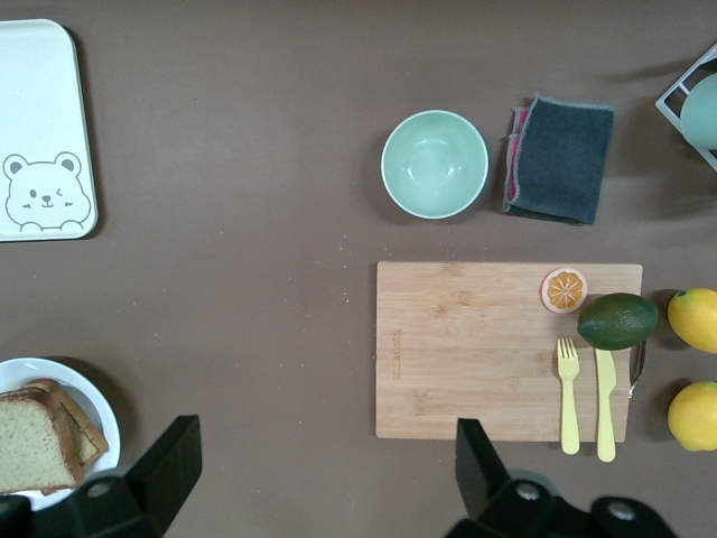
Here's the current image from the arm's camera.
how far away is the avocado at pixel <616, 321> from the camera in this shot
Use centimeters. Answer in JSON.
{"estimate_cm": 48.6}
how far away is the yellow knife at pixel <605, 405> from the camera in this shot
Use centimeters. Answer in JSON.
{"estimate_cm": 55.8}
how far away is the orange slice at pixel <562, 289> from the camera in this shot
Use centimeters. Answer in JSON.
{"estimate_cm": 53.8}
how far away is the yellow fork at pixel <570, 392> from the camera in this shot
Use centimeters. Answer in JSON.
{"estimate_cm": 55.6}
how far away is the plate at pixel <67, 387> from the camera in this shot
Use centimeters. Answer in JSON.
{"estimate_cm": 58.4}
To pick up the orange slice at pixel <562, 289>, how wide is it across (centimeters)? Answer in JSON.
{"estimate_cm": 5.8}
